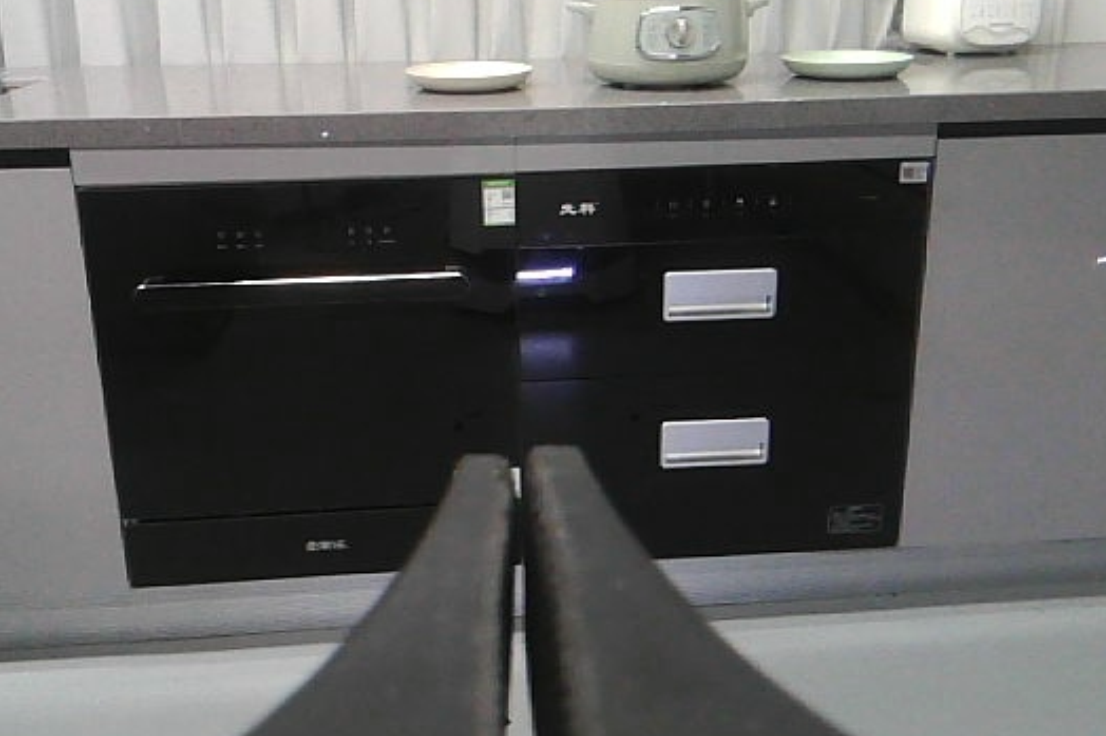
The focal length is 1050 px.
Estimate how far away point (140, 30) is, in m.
1.96
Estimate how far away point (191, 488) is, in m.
1.53
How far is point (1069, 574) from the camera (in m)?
1.65
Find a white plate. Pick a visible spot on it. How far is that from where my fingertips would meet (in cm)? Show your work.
Where the fingertips would meet: at (515, 523), depth ≈ 12.0 cm
White plate: at (807, 62), depth ≈ 156.0 cm
Ahead = object depth - fingertip depth = 156.0 - 12.0 = 144.0 cm
Right of the fingertips ≈ 43.5 cm
Down from the fingertips ≈ -32.5 cm
Distance = √(ahead² + right² + down²) = √(144.0² + 43.5² + (-32.5)²) = 153.9 cm
